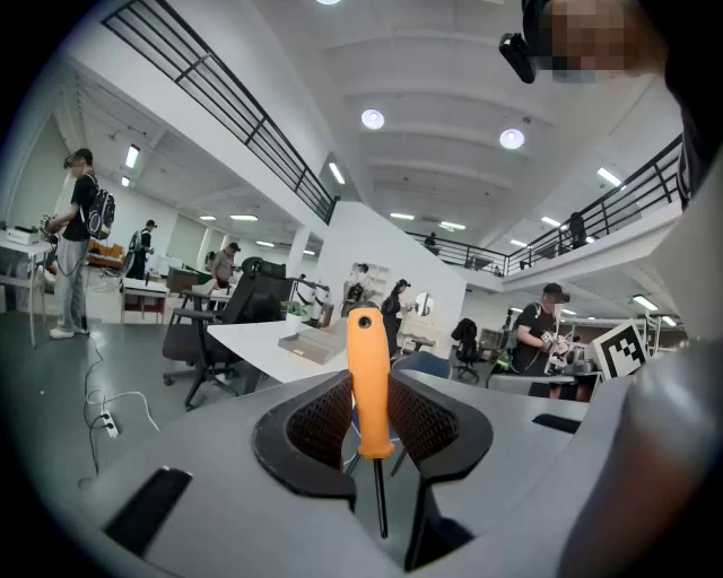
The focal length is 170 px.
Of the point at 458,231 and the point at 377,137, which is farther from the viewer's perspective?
the point at 458,231

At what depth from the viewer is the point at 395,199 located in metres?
7.09

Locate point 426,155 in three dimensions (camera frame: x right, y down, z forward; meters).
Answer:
(1.969, -4.297, 4.496)

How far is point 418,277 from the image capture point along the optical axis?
3.96 metres

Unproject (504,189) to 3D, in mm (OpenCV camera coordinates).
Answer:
(4777, -3419, 4393)

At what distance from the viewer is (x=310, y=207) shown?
3789mm

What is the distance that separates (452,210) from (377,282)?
17.290 ft

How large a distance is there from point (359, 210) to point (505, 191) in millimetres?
5157

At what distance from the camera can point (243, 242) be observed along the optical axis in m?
6.80

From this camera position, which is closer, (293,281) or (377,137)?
(293,281)

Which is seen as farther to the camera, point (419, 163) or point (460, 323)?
point (419, 163)

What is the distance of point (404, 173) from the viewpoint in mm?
5510

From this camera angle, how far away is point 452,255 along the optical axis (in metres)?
5.69

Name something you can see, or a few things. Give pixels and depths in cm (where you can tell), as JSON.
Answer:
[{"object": "orange-handled screwdriver", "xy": [368, 383]}, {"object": "container", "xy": [307, 343], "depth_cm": 84.1}]

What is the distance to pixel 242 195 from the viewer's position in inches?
124.39

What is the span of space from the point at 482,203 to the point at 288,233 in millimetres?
7271

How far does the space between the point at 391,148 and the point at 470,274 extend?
4.89 meters

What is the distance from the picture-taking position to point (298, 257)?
12.651ft
